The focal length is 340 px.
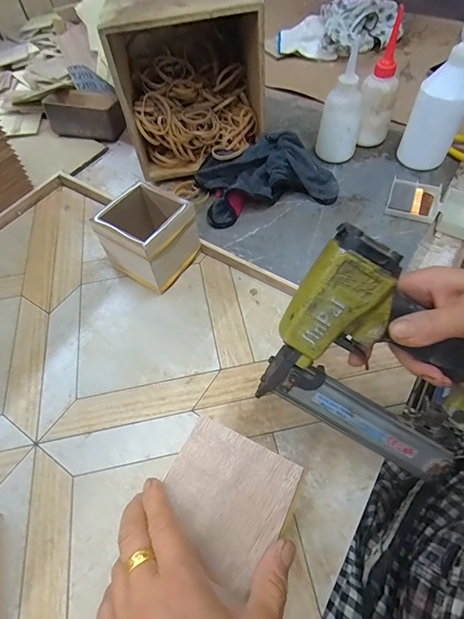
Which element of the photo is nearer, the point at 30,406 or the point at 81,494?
the point at 81,494

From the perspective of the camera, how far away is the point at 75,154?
62.4 cm

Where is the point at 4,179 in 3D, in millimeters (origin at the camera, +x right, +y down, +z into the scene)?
(-334, -191, 507)

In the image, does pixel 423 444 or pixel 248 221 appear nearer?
pixel 423 444

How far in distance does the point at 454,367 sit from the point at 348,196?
1.137 ft

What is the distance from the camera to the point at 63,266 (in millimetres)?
482

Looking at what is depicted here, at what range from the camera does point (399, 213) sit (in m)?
0.487

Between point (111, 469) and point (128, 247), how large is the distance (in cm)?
23.4

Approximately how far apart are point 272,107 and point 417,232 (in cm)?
37.9

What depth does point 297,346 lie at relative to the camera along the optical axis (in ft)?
0.842

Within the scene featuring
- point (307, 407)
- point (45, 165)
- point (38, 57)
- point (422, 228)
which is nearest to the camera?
point (307, 407)

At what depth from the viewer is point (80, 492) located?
0.327m

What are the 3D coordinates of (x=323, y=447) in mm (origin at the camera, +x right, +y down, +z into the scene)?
(90, 136, 340)

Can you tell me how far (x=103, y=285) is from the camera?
1.511 feet

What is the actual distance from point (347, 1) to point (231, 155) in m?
0.522

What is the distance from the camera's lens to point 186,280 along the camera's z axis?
45.7 centimetres

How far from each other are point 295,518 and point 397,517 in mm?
133

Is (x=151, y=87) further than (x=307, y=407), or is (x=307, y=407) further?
(x=151, y=87)

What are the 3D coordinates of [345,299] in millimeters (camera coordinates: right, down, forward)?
(78, -7, 238)

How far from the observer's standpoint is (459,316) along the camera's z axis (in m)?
0.225

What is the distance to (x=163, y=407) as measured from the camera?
36.8 cm

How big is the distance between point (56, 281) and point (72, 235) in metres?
0.086

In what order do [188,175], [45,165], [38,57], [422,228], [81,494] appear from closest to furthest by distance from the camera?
[81,494] → [422,228] → [188,175] → [45,165] → [38,57]
